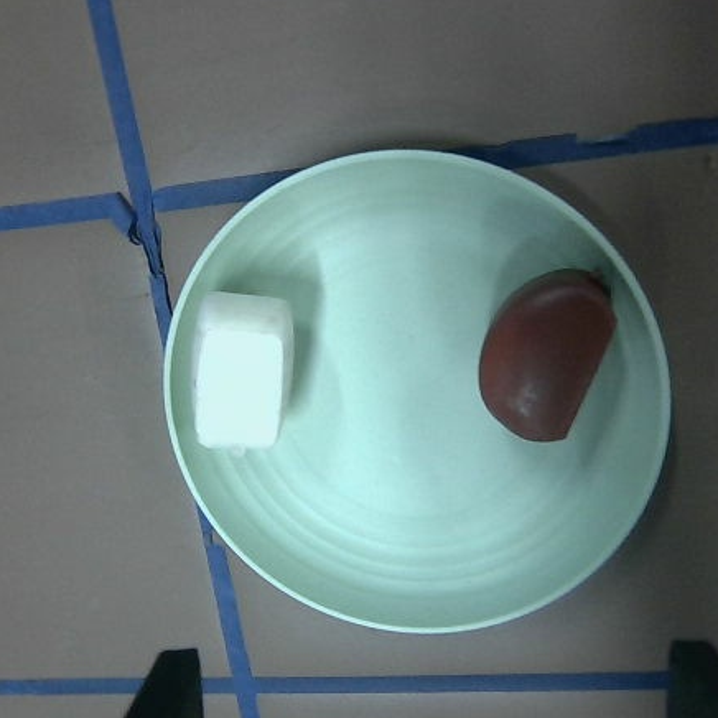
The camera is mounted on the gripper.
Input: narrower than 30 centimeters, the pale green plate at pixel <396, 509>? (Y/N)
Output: Y
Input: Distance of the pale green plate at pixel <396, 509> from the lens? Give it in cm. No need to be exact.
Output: 34
